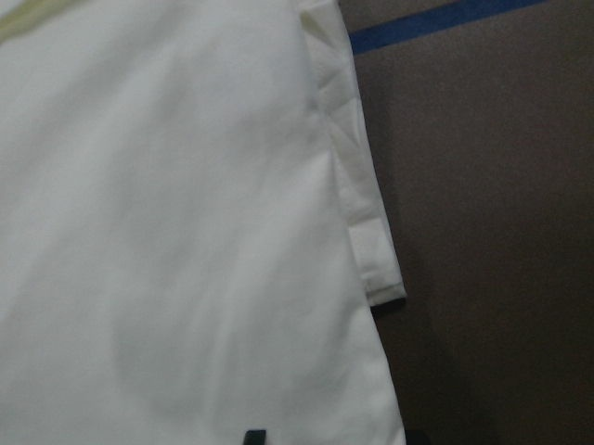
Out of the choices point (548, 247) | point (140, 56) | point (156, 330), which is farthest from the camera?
point (140, 56)

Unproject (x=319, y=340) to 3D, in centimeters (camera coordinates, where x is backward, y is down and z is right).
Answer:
(-16.1, 4.5, 0.8)

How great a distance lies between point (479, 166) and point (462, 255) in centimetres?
3.4

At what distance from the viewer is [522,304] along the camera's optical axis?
15.3 cm

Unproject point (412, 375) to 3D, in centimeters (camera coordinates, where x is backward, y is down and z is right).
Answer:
(-15.9, 5.8, 4.2)

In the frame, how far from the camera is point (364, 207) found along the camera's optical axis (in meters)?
0.167

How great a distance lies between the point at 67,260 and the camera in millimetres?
192

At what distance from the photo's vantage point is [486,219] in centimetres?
15.9

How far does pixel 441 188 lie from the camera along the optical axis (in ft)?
0.539

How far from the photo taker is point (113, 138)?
194 millimetres

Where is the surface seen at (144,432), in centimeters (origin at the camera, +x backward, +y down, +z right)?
(-17.2, 8.5, -6.2)

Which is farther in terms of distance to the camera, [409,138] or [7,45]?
[7,45]

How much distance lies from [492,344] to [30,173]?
21.4 centimetres

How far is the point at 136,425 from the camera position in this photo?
17.3cm

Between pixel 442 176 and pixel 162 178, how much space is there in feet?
0.379

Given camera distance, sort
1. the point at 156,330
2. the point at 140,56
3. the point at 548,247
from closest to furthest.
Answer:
the point at 548,247 < the point at 156,330 < the point at 140,56

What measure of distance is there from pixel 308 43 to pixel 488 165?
87 millimetres

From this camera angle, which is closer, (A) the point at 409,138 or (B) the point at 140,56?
(A) the point at 409,138

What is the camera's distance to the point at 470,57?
0.167 metres

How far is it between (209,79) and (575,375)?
18.0cm

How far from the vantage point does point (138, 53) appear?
0.198 metres

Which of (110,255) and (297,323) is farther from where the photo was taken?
(110,255)

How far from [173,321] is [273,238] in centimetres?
5.4
